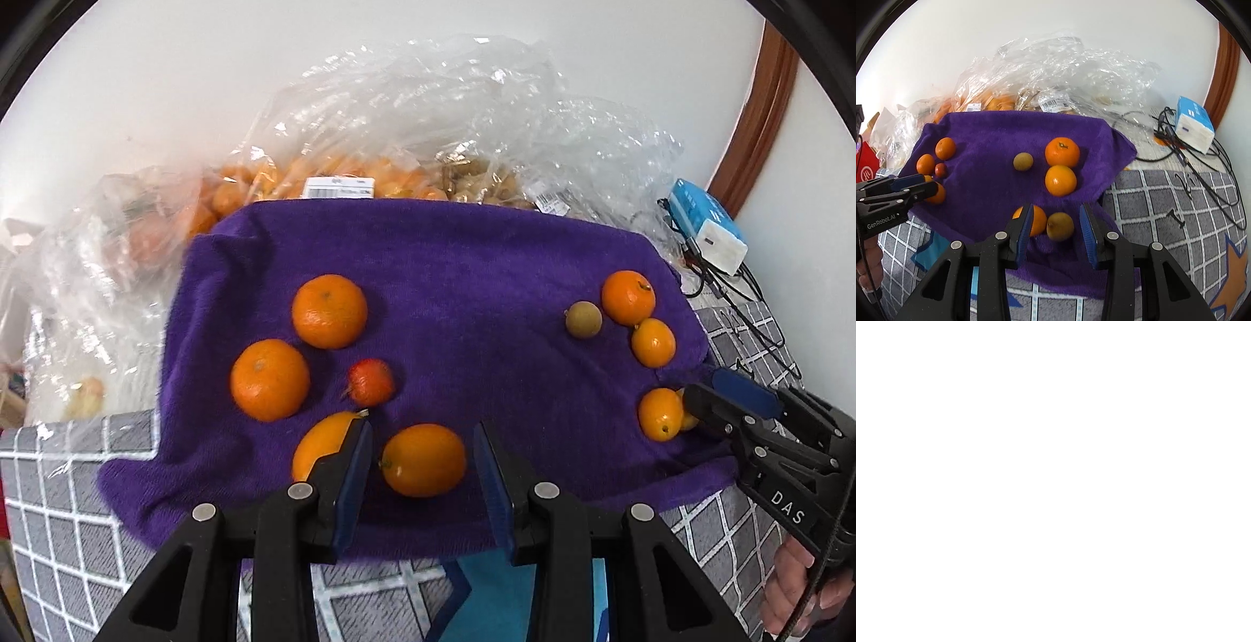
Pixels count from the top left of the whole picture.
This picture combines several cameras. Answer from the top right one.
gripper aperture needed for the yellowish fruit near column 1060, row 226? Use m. I'd put it at 0.025 metres.
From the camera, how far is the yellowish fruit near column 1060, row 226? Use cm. 12.7 centimetres from the camera.
